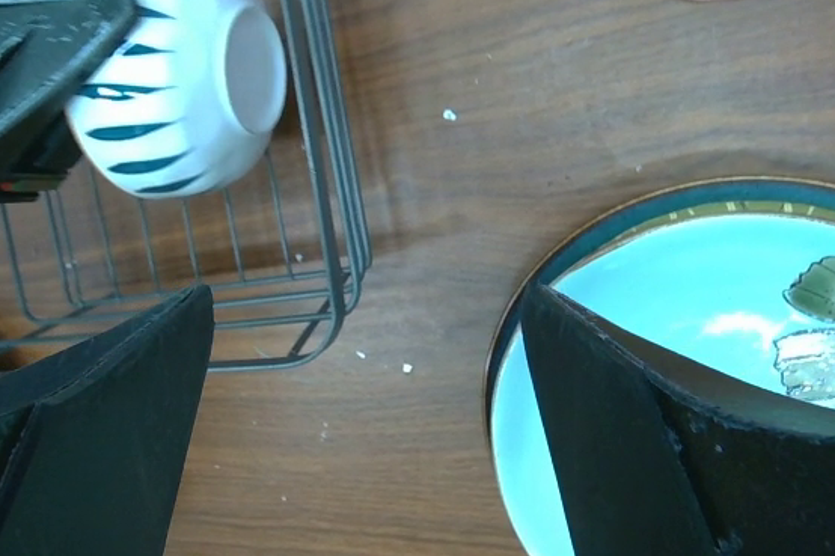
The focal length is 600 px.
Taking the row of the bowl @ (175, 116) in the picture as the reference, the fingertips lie below it.
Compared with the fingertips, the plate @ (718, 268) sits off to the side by 13.9 cm right.
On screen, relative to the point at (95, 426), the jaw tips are higher.
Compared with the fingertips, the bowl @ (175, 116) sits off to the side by 7.0 cm left.
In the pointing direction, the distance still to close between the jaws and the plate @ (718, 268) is 5.4 cm.
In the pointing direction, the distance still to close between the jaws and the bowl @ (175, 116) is 8.7 cm.
